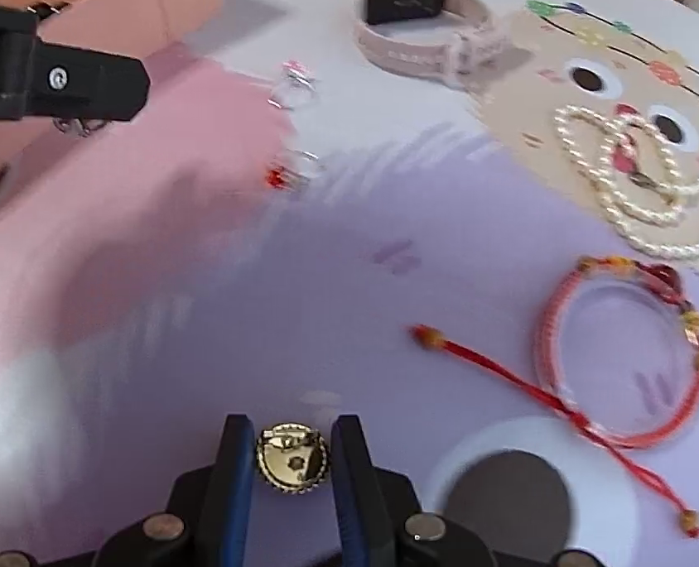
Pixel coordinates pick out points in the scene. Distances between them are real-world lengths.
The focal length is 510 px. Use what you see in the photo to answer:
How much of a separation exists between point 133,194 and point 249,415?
0.308ft

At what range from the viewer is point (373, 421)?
134 millimetres

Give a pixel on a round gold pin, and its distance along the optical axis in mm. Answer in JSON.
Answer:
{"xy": [291, 460], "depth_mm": 121}

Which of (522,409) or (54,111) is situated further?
(522,409)

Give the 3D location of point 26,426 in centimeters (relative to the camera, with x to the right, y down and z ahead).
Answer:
(-9.9, 4.4, 12.9)

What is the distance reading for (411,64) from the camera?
0.641 feet

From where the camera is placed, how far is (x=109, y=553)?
6.3 centimetres

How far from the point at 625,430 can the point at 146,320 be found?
0.150 meters

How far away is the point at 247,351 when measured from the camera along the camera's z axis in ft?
0.469

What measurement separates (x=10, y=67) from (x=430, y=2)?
206 millimetres

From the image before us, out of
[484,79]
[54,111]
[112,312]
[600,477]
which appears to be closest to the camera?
[54,111]

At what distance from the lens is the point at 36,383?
13.6 centimetres

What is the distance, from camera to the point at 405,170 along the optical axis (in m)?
0.176

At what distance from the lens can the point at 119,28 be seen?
7.43 inches

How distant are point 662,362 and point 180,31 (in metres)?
0.248

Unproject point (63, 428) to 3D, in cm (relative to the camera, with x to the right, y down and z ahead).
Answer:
(-8.5, 4.3, 13.0)

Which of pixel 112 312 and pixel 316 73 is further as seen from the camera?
pixel 316 73

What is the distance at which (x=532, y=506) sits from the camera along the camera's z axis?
12.2 centimetres
